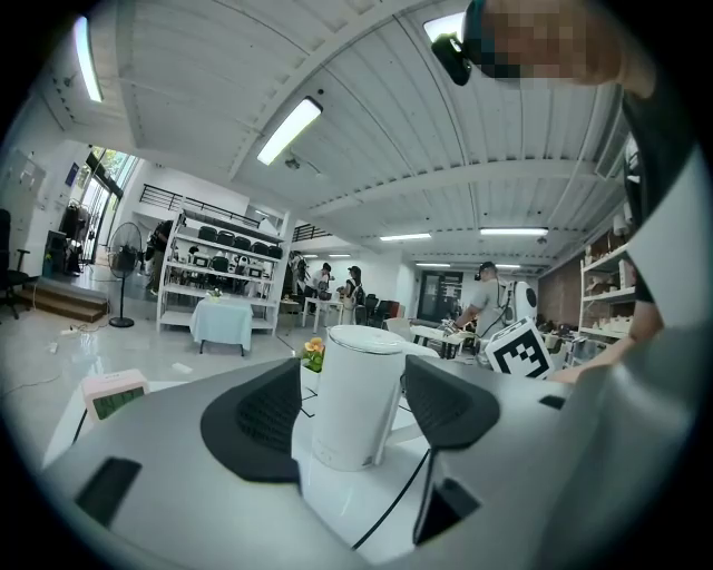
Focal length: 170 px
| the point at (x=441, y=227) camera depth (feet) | 11.4 |
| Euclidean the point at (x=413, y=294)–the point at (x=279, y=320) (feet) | 13.5 |
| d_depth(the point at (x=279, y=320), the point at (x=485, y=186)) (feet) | 5.8 |
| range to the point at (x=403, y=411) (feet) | 1.3 |
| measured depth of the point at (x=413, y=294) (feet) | 17.6 |
